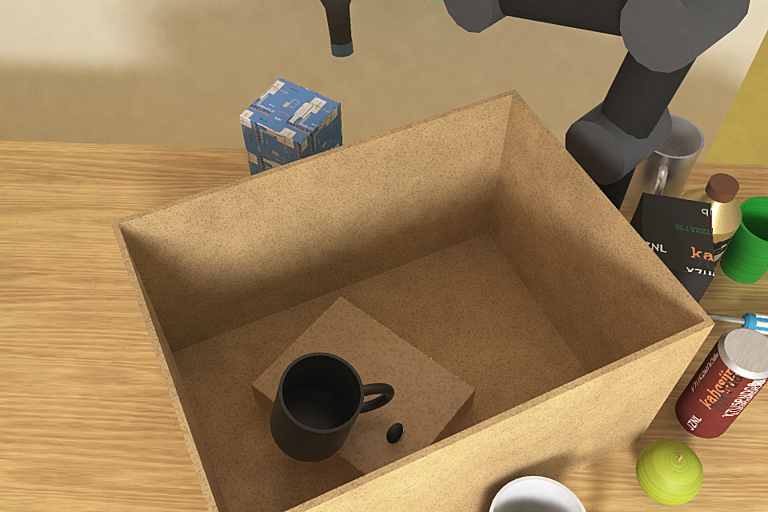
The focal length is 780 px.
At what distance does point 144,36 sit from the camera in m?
1.261

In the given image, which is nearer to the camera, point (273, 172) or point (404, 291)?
point (273, 172)

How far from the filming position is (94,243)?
3.037 ft

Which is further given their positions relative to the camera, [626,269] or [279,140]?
[279,140]

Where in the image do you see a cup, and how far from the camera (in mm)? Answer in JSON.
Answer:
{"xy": [746, 247], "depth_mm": 848}

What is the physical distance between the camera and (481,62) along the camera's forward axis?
4.190 ft

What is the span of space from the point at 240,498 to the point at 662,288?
0.429 m

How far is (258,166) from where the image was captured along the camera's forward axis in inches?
32.49

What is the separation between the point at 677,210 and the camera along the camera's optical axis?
0.738 metres

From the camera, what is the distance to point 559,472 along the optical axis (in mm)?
735

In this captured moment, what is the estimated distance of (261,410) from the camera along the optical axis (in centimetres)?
79.5

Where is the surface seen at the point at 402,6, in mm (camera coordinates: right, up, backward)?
(28, 383, -1198)

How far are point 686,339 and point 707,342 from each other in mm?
276

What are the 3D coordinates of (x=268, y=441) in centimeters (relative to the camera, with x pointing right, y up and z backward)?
(-11.5, -18.4, -77.4)

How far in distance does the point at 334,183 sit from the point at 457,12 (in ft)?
0.772

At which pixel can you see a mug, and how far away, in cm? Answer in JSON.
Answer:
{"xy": [321, 406], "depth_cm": 74.2}

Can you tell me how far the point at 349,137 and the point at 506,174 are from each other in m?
0.632

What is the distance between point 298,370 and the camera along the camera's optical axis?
70.4 cm

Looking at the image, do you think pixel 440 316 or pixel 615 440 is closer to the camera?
pixel 615 440
